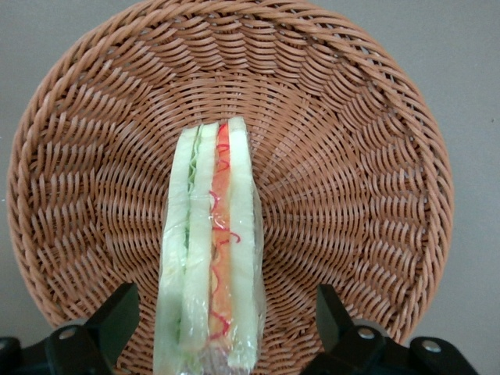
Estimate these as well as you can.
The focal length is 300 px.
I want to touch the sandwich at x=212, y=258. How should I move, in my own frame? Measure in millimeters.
Left: 8 mm, up: 20 mm, back: 8 mm
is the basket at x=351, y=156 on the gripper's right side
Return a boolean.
True
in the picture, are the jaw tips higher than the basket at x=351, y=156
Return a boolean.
False
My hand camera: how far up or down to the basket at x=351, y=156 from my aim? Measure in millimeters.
Up: 67 mm
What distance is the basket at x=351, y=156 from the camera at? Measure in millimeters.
228 mm
